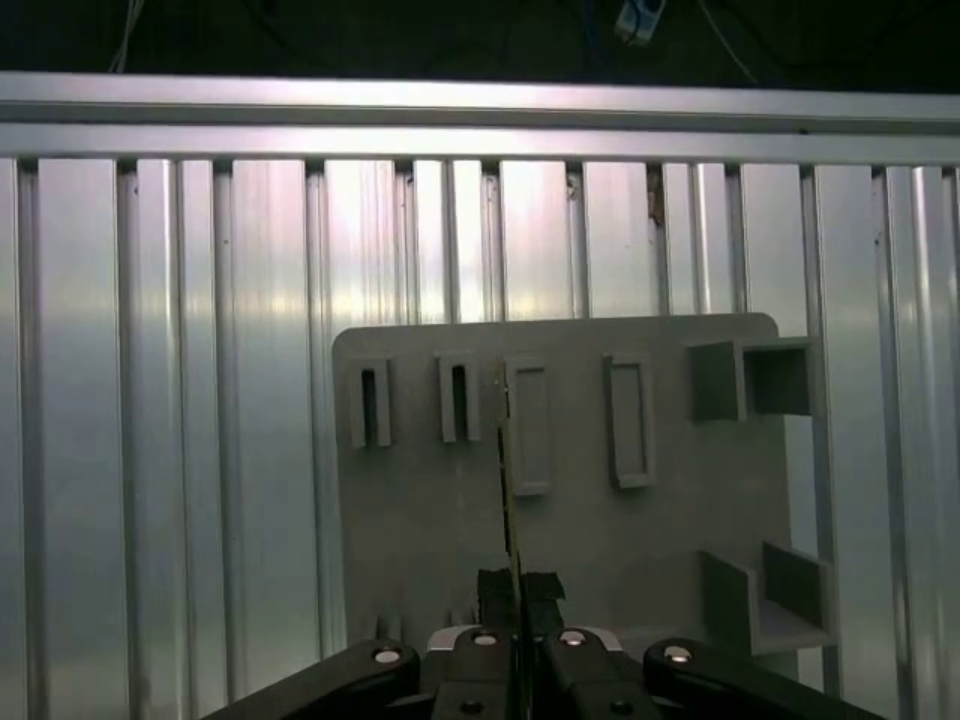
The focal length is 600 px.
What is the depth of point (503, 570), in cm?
15.5
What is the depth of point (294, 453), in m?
0.260
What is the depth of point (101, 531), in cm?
24.8
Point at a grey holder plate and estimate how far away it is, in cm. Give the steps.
Position in the image: (648, 464)
Edges: (341, 498), (784, 482)
Apparent size = sqrt((784 - 341)^2 + (498 - 482)^2) = 443 px
Real size ≈ 20.4 cm
Depth = focal length * real size / apparent size = 600 * 20.4 / 443 = 27.6 cm
